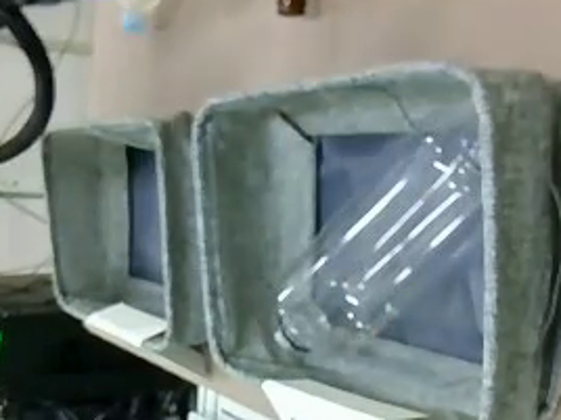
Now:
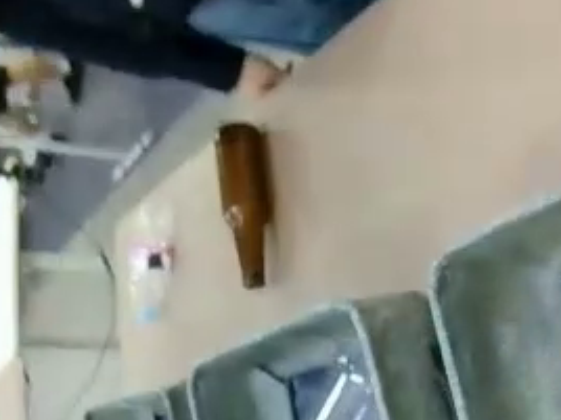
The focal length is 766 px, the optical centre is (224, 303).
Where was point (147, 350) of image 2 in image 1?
[128, 64]
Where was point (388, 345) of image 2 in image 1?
[509, 141]
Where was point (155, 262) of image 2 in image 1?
out of view
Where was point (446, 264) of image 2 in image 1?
out of view
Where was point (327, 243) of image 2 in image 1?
out of view
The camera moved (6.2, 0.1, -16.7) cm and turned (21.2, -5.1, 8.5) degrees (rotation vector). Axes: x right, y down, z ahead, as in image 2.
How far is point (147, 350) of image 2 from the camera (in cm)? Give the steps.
In image 1: (128, 64)
Lens distortion: too large to triangulate
Depth by eye ~ 116.9 cm
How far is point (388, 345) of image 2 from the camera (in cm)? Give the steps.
In image 1: (509, 141)
Lens distortion: too large to triangulate
Depth by eye ~ 53.8 cm
